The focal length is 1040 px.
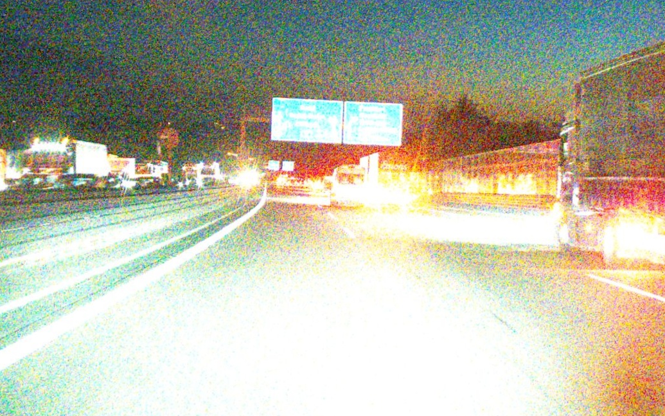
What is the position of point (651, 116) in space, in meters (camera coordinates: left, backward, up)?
(-5.62, -18.02, 1.53)

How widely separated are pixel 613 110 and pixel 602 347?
438 inches

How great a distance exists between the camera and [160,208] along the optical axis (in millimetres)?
26882

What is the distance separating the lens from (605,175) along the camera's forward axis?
20.6m

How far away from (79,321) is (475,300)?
523cm

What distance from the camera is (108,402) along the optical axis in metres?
7.36

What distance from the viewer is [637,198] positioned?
18.9 metres

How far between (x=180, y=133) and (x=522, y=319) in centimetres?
2928

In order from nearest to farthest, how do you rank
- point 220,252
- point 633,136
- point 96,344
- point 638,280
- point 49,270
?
point 96,344, point 49,270, point 638,280, point 633,136, point 220,252

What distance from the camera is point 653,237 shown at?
1868cm

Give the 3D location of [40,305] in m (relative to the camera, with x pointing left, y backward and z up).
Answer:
(3.56, -12.82, -1.13)

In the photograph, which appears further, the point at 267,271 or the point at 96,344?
the point at 267,271

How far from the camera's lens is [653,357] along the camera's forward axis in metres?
9.41

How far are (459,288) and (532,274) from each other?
10.4 ft

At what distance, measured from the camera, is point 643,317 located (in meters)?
12.2

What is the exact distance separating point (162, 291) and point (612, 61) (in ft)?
34.8

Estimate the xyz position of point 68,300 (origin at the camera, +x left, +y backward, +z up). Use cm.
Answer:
(340, -1354, -114)

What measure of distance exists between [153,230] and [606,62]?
13.0 meters

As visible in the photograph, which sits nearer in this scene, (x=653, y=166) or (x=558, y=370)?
(x=558, y=370)

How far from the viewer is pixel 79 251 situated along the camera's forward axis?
751 inches

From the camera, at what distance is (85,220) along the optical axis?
59.6 feet

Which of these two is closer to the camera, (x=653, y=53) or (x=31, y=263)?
(x=31, y=263)

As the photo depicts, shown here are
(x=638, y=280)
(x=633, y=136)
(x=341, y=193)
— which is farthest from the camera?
(x=341, y=193)
